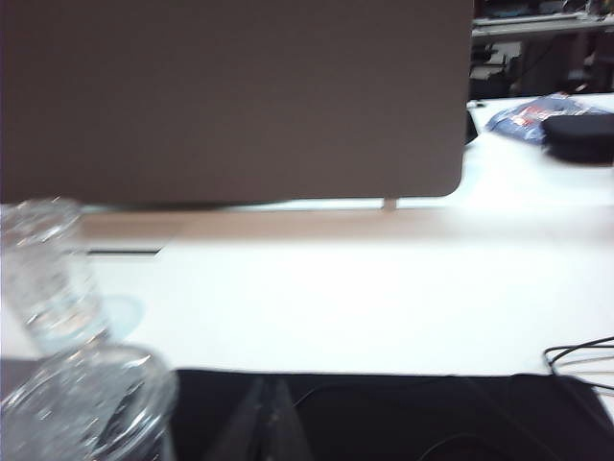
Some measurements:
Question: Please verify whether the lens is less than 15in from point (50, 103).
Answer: no

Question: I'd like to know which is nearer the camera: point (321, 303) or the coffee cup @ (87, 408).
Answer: the coffee cup @ (87, 408)

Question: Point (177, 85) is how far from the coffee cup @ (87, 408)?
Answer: 19.7in

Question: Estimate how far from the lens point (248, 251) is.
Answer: 23.9in

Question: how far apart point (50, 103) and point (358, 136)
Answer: 18.3in

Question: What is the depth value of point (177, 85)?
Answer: 24.5in

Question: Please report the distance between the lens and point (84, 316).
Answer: 16.4in

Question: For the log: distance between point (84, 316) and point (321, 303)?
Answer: 9.3in

